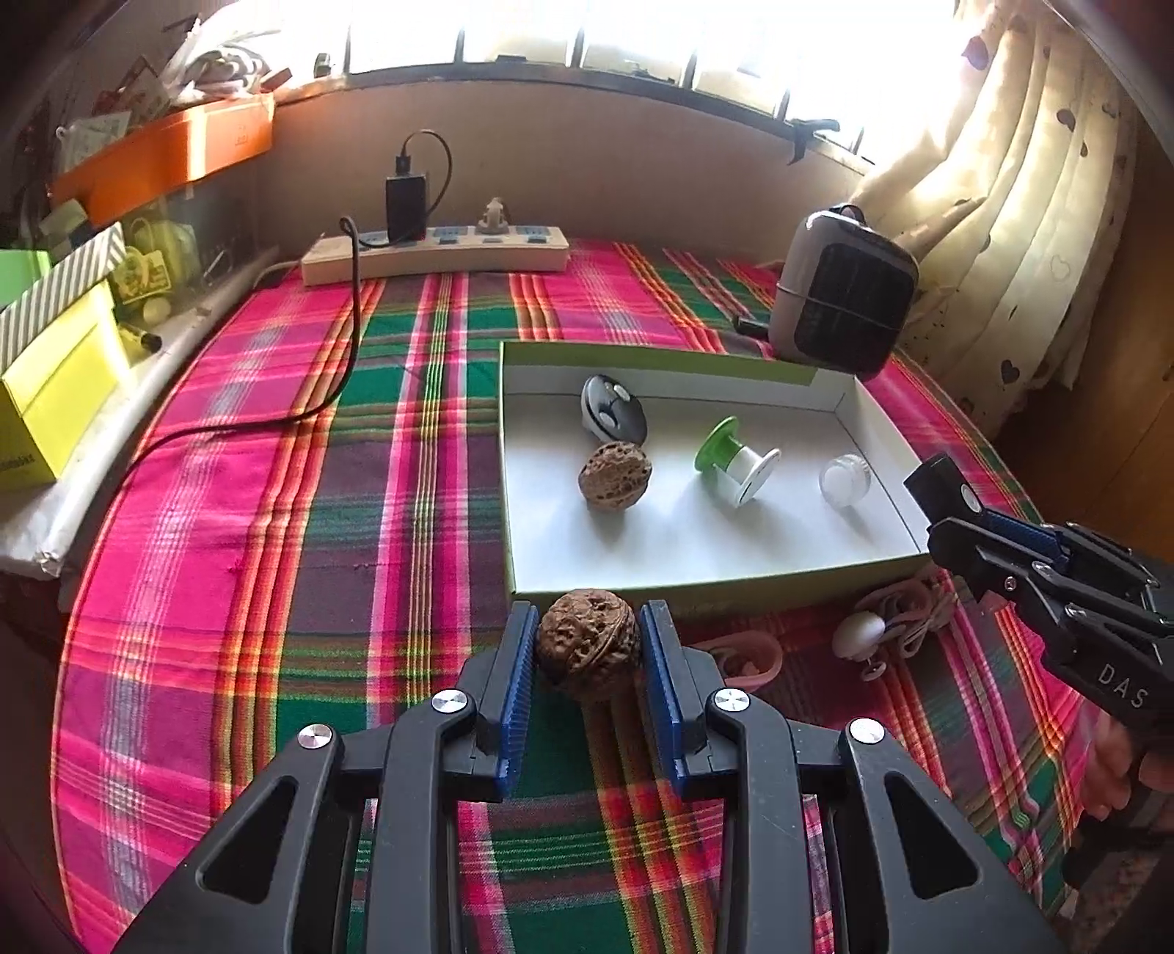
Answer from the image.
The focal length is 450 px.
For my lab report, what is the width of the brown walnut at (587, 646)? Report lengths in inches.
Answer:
Close to 1.0 inches.
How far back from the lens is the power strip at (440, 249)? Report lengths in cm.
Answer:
34.2 centimetres or so.
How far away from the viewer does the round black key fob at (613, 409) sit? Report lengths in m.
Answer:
It's roughly 0.221 metres from the lens.
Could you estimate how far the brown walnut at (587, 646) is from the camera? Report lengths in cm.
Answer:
Somewhere near 10.2 centimetres.
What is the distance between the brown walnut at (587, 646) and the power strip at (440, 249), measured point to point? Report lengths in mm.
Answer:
About 373 millimetres apart.
